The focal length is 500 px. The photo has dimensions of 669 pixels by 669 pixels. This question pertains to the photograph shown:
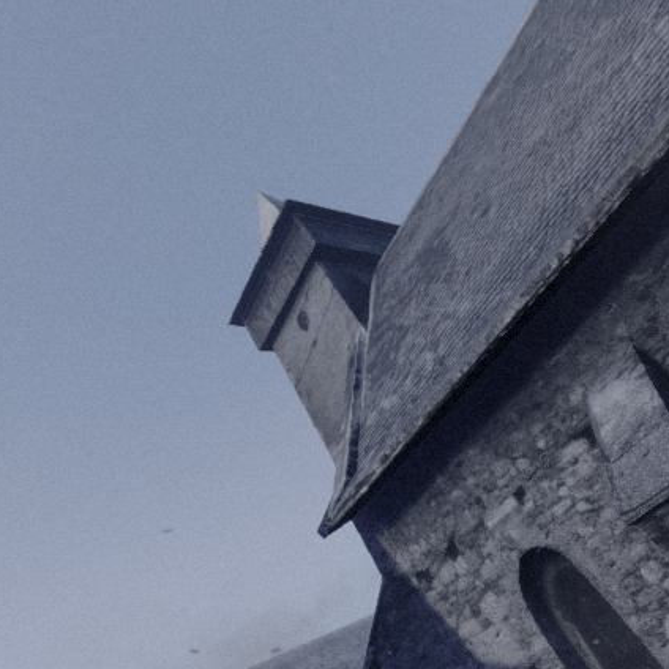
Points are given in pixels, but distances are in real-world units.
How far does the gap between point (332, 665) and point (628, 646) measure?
22380 millimetres

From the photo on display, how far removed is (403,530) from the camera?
7.29m

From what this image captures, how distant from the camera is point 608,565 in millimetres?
5223

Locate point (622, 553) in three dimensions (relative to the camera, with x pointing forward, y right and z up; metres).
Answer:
(5.13, 2.78, -2.13)

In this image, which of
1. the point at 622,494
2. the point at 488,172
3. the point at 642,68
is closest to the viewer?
the point at 622,494

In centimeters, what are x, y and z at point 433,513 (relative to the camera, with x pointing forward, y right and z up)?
(689, 130, -241)

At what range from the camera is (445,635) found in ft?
21.9

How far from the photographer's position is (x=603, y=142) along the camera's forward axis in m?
5.74

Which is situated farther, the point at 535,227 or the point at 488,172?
the point at 488,172

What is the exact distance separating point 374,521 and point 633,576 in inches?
139

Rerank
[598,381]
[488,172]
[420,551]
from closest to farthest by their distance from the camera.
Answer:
[598,381] < [420,551] < [488,172]

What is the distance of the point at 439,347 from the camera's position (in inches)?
292

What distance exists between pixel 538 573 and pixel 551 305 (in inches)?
124

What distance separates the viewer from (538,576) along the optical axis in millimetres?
6095

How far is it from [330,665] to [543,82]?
991 inches

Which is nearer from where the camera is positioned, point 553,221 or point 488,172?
point 553,221

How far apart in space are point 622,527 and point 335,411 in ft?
25.4

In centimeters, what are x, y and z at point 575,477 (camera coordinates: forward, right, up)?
(549, 249, -150)

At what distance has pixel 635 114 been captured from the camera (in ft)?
17.8

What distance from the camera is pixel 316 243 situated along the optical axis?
42.4 feet

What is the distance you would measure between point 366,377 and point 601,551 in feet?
17.8

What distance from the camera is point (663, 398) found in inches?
171

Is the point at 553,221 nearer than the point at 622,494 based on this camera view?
No
